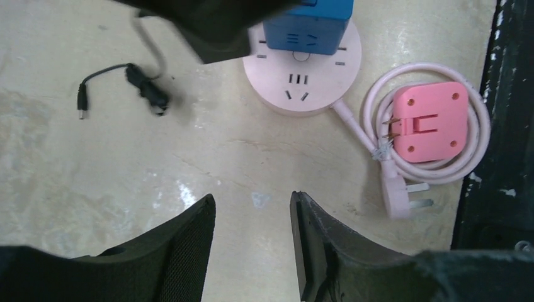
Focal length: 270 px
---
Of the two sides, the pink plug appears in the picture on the right.
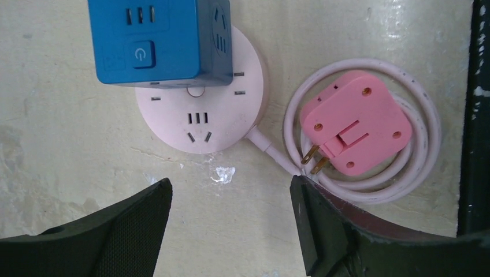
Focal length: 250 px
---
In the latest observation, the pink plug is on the right.
